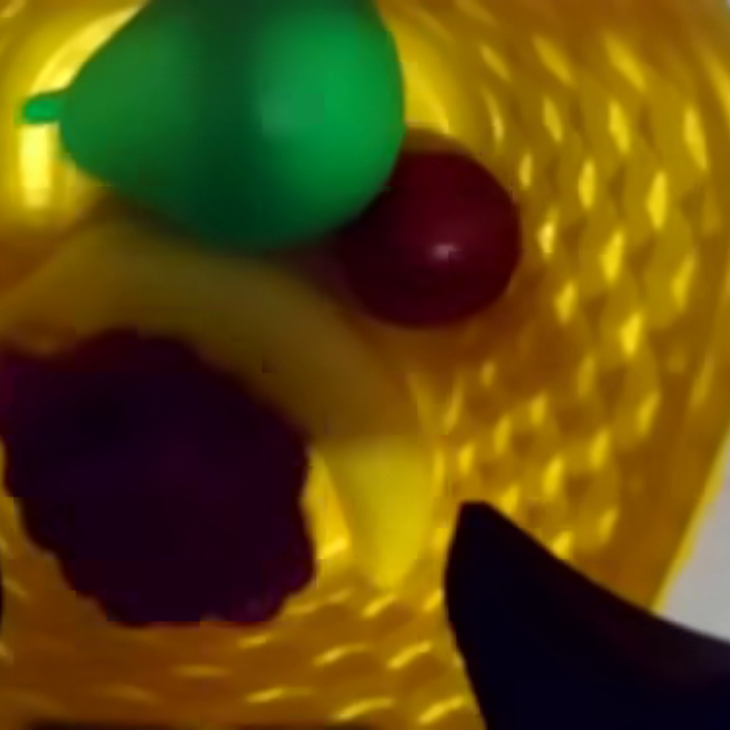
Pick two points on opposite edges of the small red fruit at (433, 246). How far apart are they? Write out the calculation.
Physical size ≈ 4.4 cm
Endpoints: (375, 316), (492, 176)
Apparent size = √((492 − 375)² + (316 − 176)²) = 182 px
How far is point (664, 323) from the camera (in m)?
0.143
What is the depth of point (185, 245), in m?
0.171
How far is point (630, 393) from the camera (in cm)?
15.3
